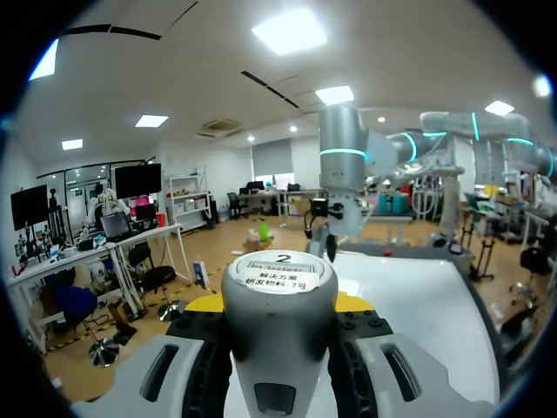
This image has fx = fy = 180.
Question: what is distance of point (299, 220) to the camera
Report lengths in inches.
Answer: About 187.0 in

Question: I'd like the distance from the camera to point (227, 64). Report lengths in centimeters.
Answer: About 166.8 cm

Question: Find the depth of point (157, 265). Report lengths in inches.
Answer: About 96.7 in

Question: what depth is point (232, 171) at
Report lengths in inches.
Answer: About 223.6 in

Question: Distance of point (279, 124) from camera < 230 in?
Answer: Yes

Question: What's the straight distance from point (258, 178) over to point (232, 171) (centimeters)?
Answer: About 92.5 cm

